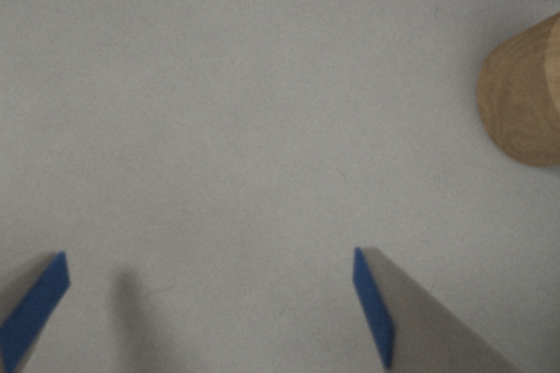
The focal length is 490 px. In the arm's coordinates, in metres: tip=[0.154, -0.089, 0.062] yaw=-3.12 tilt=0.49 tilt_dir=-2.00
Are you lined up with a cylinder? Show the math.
Cylinder: at (534, 92)
Where the gripper would land: (194, 258)
Offset right in the image ≈ 0.090 m
Offset up in the image ≈ 0.043 m
Image right, in the arm's axes = (cos(yaw), sin(yaw)) = (cos(-3.12), sin(-3.12)) = (-1.000, -0.022)
Image up, in the arm's axes = (-sin(yaw), cos(yaw)) = (0.022, -1.000)
Move = offset right × image right + offset up × image up = 0.090 × (-1.000, -0.022) + 0.043 × (0.022, -1.000) = (-0.089, -0.045) m
New position = tip + move = (0.154, -0.089) + (-0.089, -0.045) = (0.065, -0.134) m
Distance to move = √((-0.089)² + (-0.045)²) = 0.100 m
Lined up (within 0.02 m)? 0.100 ≥ 0.02, so no
